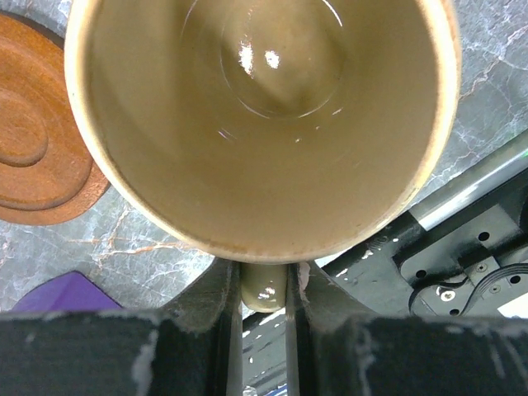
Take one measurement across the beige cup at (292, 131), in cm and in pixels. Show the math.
Real size ≈ 9.1 cm
Edges: (81, 131), (450, 131)
Apparent size = 450 − 81 = 369 px
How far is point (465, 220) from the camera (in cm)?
19.8
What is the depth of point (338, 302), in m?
0.082
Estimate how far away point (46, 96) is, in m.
0.170
